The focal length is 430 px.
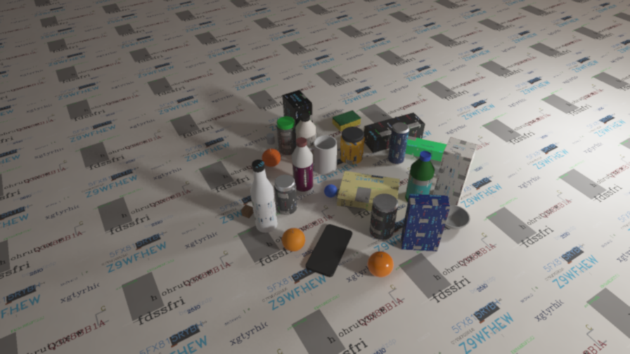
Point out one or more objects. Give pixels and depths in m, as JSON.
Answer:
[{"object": "ball", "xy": [330, 190], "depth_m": 1.259}, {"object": "jar", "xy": [351, 145], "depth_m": 1.331}, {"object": "mug", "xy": [325, 156], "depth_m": 1.306}, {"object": "bottle", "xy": [263, 199], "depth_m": 1.101}]

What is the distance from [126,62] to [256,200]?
1196 millimetres

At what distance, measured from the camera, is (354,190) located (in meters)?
1.260

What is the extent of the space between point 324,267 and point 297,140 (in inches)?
13.82

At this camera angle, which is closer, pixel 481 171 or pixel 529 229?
pixel 529 229

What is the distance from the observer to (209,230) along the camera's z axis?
120.1 centimetres

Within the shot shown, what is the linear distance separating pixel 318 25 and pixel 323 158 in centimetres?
109.9

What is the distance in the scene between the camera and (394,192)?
4.113 ft

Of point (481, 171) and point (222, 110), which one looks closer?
point (481, 171)

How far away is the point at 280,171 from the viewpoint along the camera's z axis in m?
1.373

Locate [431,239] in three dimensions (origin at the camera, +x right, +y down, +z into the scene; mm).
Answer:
(299, 162, 1105)

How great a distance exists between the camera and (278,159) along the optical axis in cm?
136.6

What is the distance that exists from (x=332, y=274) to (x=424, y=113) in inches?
31.09

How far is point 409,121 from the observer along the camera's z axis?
144.9 cm

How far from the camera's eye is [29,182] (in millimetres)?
1356

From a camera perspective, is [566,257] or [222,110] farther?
[222,110]

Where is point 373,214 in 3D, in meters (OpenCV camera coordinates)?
(0.152, 0.098, 1.122)

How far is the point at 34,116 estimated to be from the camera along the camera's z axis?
1619 millimetres
